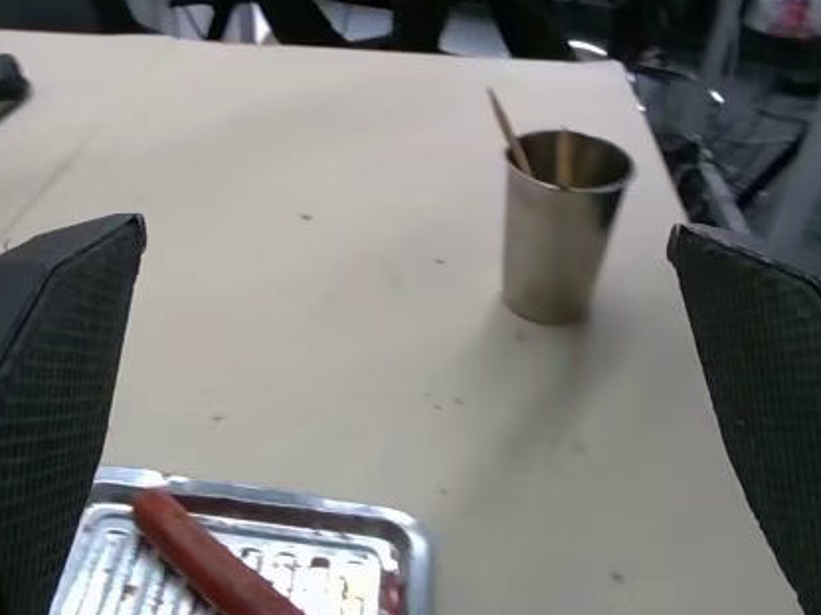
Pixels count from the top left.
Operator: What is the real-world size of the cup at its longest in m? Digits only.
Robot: 0.096
